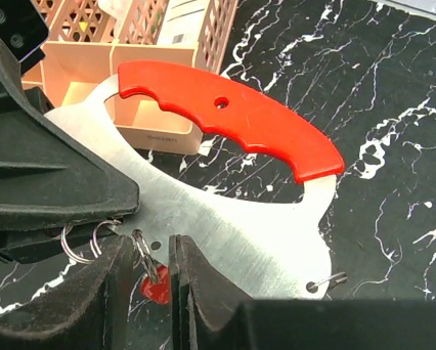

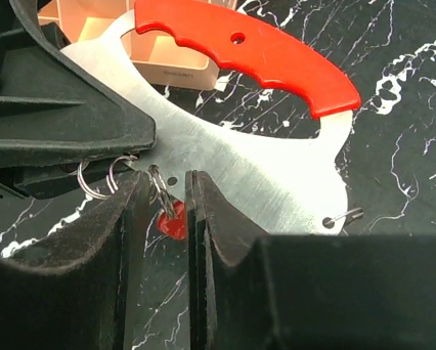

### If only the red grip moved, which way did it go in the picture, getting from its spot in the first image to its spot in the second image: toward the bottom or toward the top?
toward the top

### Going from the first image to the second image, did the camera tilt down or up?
down

